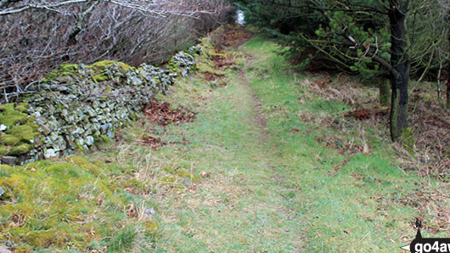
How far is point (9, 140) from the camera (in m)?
4.484
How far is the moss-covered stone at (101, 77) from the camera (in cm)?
744.9
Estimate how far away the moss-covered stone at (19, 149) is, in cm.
442.6
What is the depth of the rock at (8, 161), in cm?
426.6
